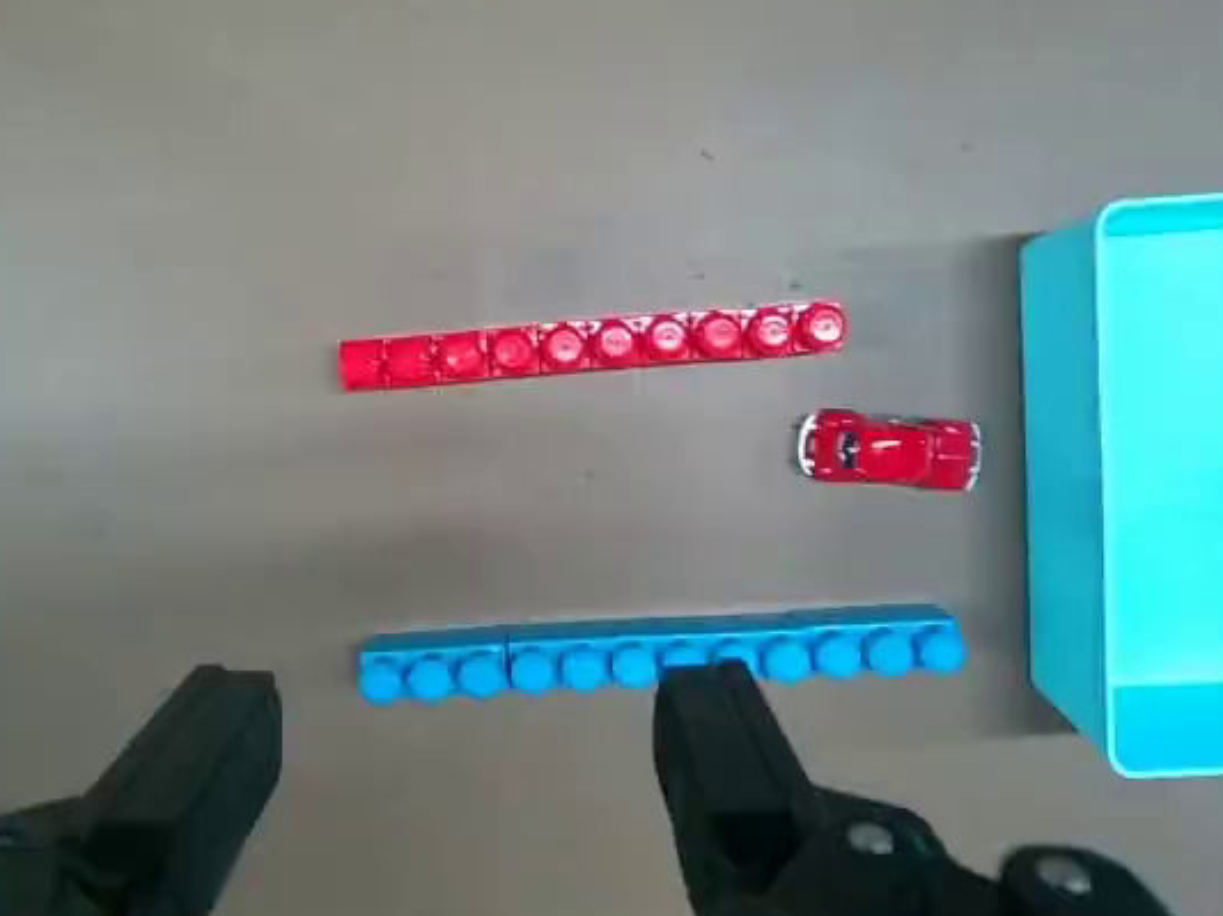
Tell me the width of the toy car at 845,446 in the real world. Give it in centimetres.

Close to 4.1 centimetres.

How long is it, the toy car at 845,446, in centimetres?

around 11.1 centimetres

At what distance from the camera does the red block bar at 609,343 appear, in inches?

Somewhere near 21.4 inches.

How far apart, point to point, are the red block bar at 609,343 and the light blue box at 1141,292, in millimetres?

Just about 352 millimetres.

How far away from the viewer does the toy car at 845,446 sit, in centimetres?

Somewhere near 56.8 centimetres.

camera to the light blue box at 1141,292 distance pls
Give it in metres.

Close to 0.571 metres.

